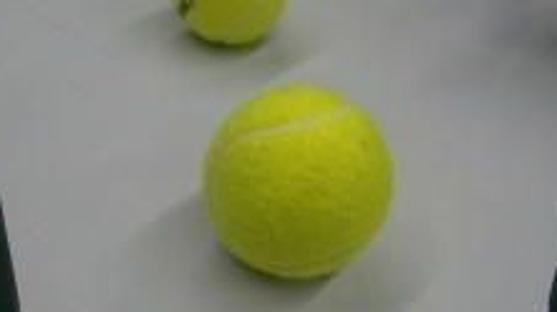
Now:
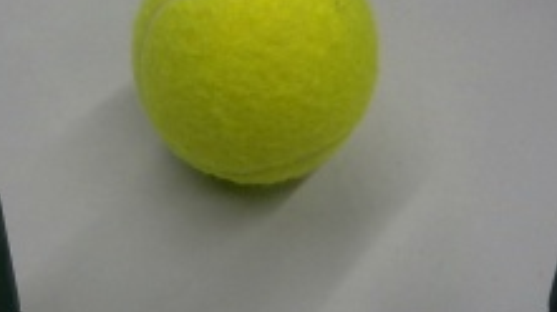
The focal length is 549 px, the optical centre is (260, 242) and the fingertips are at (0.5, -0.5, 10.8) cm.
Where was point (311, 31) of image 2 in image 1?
[343, 162]
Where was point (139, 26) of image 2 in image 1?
[212, 155]
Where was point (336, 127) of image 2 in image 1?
[361, 233]
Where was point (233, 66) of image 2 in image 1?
[285, 186]
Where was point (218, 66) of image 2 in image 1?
[274, 186]
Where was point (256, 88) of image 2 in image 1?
[302, 202]
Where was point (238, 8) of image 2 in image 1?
[290, 145]
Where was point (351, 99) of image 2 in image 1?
[373, 212]
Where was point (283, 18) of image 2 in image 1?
[324, 153]
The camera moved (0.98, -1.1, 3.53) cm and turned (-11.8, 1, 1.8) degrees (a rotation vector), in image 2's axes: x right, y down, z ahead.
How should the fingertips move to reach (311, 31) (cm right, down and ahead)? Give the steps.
In image 1: (343, 162)
Lens distortion: small
With the camera's turn undone = (343, 162) rotated by (11.8, -1, -1.8) degrees = (333, 39)
Parallax in x = 333 - 311 = 22 px
Pixels from centre = 333 - 260 = 73 px
Depth = (focal length × move right - pixels from centre × move ahead) / parallax = (549 × 0.98 - 73 × 3.53) / 22 = (538.02 - 257.69) / 22 = 280.33 / 22 = 12.7 cm
Right of the camera = (x - centre x) × depth / focal length = (311 - 260) × 12.7 / 549 = 1.2 cm
Down from the camera = (y - centre y) × depth / focal length = (31 - 242) × 12.7 / 549 = -4.9 cm
From the fingertips = (right, down, depth) - fingertips = (1.2, -4.9, 12.7) - (0.5, -0.5, 10.8) = (0.7, -4.4, 1.9) cm
Is that point where the fingertips would close? no
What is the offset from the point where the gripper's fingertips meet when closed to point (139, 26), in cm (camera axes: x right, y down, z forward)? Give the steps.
In image 1: (212, 155)
Lens distortion: small
With the camera's turn undone = (212, 155) rotated by (11.8, -1, -1.8) degrees = (195, 35)
Parallax in x = 195 - 139 = 56 px
Pixels from centre = 195 - 260 = -65 px
Depth = (focal length × move right - pixels from centre × move ahead) / parallax = (549 × 0.98 - (-65) × 3.53) / 56 = (538.02 - (-229.45)) / 56 = 767.47 / 56 = 13.7 cm
Right of the camera = (x - centre x) × depth / focal length = (139 - 260) × 13.7 / 549 = -3.0 cm
Down from the camera = (y - centre y) × depth / focal length = (26 - 242) × 13.7 / 549 = -5.4 cm
From the fingertips = (right, down, depth) - fingertips = (-3.0, -5.4, 13.7) - (0.5, -0.5, 10.8) = (-3.5, -4.9, 2.9) cm
Is that point where the fingertips would close? no
